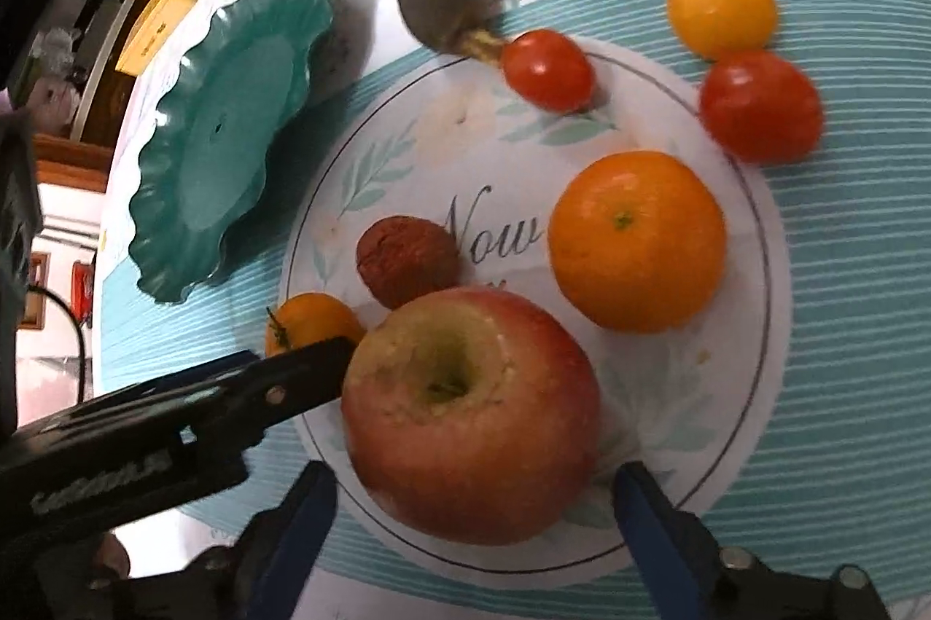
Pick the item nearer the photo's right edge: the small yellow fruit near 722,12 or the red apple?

The small yellow fruit.

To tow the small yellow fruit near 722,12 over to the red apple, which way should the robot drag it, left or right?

Left.

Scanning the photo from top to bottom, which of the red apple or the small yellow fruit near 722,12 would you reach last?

The red apple.

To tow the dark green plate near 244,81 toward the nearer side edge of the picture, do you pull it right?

No.

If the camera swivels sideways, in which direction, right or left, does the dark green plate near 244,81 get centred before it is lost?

Left.

